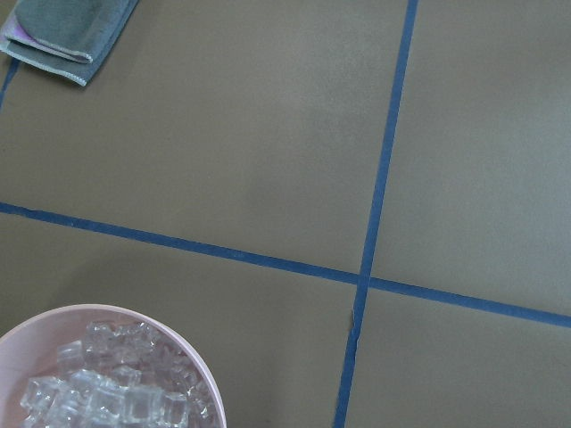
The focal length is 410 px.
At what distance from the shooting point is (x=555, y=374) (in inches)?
14.41

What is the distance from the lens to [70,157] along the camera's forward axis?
0.420 meters

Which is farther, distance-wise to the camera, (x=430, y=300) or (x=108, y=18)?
(x=108, y=18)

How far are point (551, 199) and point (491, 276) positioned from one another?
0.097m

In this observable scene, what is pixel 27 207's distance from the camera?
0.412 m

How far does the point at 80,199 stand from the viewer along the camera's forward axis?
1.350ft

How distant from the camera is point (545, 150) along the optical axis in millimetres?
403

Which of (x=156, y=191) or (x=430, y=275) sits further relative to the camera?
(x=156, y=191)

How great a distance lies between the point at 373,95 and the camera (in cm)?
41.9

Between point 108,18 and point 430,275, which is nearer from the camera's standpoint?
point 430,275

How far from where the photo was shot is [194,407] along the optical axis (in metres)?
0.325

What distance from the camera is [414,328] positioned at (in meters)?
0.378

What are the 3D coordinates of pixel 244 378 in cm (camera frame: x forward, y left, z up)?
(37.5, 3.9, -15.1)

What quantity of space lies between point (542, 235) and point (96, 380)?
411mm

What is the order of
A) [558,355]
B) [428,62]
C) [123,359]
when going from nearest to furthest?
[123,359] → [558,355] → [428,62]

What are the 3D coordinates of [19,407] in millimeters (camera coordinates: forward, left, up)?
(336, 220, -160)

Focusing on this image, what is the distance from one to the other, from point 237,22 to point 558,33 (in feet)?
1.097

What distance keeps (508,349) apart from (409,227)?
0.139m

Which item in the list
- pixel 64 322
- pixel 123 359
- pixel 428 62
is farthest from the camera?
pixel 428 62

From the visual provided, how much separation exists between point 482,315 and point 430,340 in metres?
0.053

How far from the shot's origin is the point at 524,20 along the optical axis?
16.87 inches

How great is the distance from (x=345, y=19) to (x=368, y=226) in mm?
222

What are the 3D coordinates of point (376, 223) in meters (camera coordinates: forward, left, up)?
(0.396, -0.087, -0.010)
